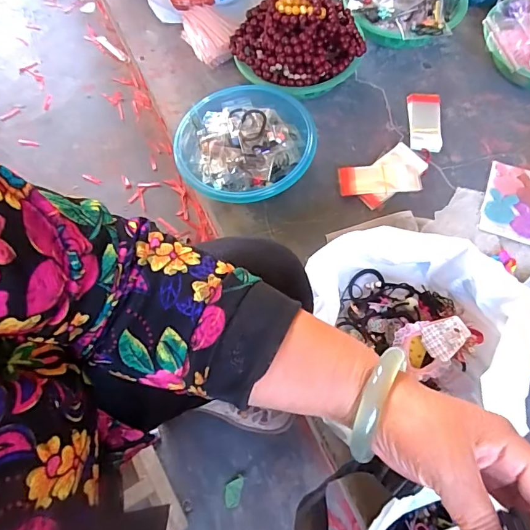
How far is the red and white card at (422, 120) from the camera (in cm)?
77.0
